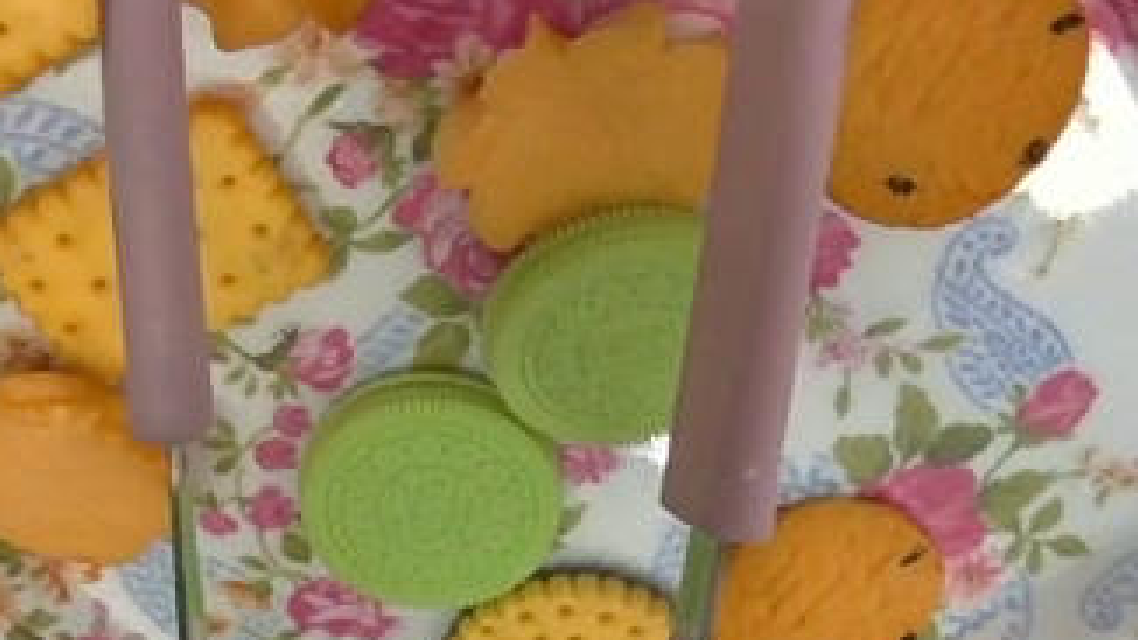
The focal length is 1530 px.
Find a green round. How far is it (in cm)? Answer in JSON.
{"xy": [432, 480], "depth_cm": 25.3}
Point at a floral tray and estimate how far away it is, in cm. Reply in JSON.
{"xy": [1104, 375], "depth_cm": 25.3}
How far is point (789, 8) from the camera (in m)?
0.105
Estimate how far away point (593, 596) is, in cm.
27.1
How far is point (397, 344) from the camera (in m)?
0.248
